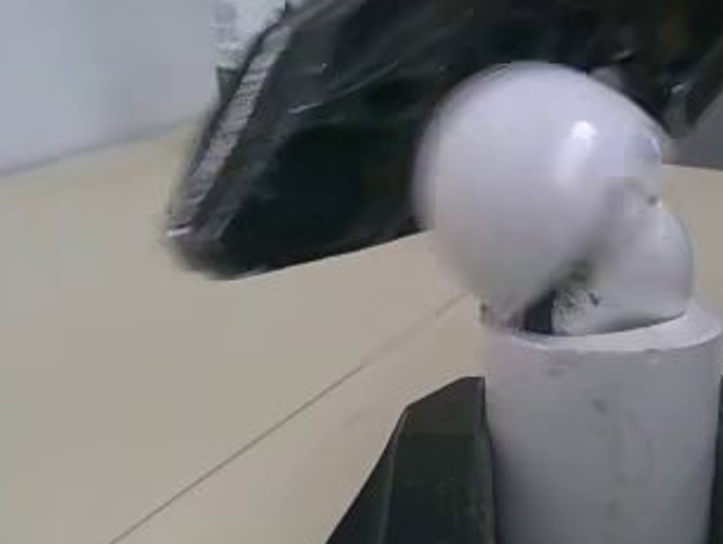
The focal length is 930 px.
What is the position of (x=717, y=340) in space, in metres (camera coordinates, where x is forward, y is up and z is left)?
(0.071, -0.005, -0.028)

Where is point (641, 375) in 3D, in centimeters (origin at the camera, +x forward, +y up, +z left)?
(6.8, -0.8, -2.1)

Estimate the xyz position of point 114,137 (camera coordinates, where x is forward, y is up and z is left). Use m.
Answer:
(0.817, 0.110, 0.201)

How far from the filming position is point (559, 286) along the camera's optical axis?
0.240ft

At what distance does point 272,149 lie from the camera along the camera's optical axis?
85 mm

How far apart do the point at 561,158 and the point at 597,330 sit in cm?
1.4

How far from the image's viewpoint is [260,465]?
345 mm

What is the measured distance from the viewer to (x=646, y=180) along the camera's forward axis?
7.3 cm

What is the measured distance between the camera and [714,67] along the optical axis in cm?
14.8

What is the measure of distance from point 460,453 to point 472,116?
2.7cm

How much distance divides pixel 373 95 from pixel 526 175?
0.97 inches

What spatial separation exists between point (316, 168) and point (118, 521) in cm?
26.2

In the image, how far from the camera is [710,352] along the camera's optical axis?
0.071 meters

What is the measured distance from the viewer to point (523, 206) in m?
0.071

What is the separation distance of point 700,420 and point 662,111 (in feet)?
0.286

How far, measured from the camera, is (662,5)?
0.460ft

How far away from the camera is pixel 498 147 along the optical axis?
7.2 centimetres
